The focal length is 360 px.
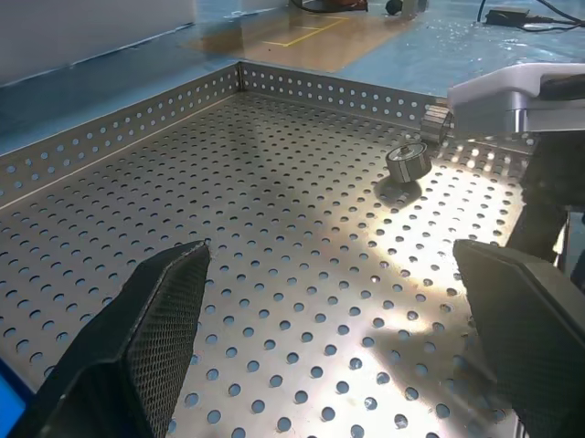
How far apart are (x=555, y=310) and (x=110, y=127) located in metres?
0.411

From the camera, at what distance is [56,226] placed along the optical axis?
0.290 m

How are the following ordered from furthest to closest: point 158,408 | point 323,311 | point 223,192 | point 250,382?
point 223,192 → point 323,311 → point 250,382 → point 158,408

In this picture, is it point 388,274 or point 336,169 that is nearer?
point 388,274

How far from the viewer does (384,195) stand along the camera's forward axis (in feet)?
1.009

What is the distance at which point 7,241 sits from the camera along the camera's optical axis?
0.278m

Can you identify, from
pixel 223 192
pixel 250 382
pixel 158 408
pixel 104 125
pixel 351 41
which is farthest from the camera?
pixel 351 41

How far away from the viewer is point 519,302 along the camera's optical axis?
7.5 cm

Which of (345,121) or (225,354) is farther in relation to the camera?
(345,121)

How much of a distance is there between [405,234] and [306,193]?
0.092m

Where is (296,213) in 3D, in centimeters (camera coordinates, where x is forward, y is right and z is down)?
(29.0, 0.2, -0.5)

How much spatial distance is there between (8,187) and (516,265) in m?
0.387

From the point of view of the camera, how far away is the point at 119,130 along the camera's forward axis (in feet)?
1.262

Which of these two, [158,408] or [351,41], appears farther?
[351,41]

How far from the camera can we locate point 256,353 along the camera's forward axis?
19.5 cm

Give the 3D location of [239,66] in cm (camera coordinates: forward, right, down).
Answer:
(49.5, -7.7, -21.4)

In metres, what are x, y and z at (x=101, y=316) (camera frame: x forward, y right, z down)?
(0.065, -0.035, 0.018)

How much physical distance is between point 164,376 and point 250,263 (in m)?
0.179

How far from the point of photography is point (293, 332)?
20.4 cm

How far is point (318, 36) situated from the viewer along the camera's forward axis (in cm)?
75.2

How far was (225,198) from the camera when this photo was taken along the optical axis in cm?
31.0

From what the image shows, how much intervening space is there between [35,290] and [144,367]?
0.750 ft

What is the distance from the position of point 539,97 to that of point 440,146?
233 millimetres
